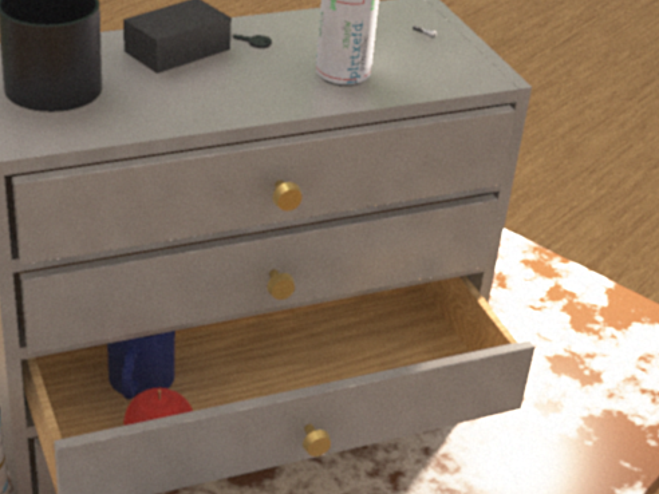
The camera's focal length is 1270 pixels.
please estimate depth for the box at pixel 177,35 Roughly 1209 mm.
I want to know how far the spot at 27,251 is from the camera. The spot at 27,251 sits about 1117 mm away.
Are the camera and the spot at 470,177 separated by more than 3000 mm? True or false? false
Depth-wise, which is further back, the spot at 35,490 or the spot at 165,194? The spot at 35,490 is further.
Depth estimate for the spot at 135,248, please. Looks like 1177 mm.
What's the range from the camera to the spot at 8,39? I'd estimate 1112 mm.
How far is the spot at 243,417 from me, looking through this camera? Roughly 1177 mm from the viewpoint.
